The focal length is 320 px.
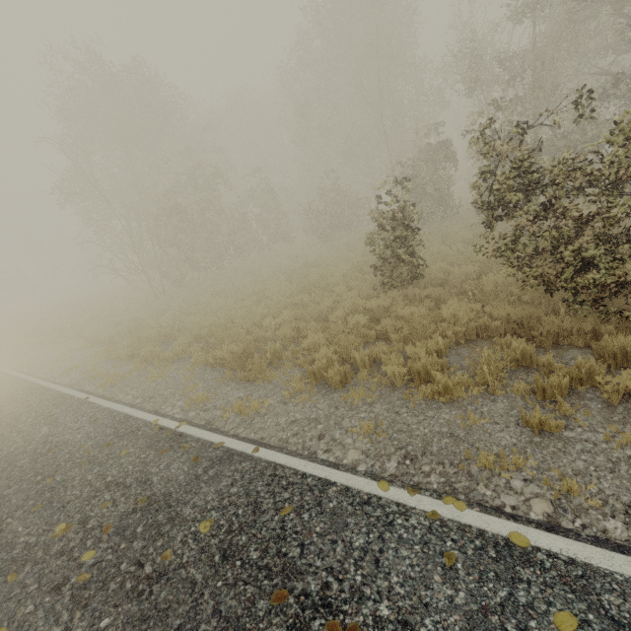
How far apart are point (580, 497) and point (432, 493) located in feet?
4.35

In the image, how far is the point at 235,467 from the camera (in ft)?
13.9

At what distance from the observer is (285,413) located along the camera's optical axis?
538 cm

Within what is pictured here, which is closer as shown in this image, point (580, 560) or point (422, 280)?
point (580, 560)

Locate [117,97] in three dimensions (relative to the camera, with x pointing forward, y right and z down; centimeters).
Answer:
(2036, -1276, -1409)

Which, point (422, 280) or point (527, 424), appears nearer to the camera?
point (527, 424)

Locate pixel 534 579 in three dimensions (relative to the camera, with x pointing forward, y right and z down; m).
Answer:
(2.38, 1.65, 1.99)

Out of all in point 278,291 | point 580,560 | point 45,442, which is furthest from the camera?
point 278,291

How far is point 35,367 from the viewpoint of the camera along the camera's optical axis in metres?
12.1

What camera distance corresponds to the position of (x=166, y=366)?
343 inches

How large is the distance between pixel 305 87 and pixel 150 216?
18409 millimetres

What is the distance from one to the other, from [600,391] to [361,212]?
2281 cm

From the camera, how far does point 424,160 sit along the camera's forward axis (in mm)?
17031

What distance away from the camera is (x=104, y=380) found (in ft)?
29.5

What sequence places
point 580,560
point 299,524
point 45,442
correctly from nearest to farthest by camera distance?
point 580,560
point 299,524
point 45,442

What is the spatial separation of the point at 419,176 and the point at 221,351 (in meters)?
15.2

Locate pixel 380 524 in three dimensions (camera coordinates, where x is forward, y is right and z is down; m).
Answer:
(3.05, 0.62, 2.02)

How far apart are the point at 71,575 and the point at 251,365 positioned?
436 centimetres

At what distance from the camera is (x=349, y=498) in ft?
11.2

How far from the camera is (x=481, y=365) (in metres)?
4.60

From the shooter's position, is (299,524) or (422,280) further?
(422,280)

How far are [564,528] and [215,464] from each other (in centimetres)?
392

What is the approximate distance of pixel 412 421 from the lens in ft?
14.6
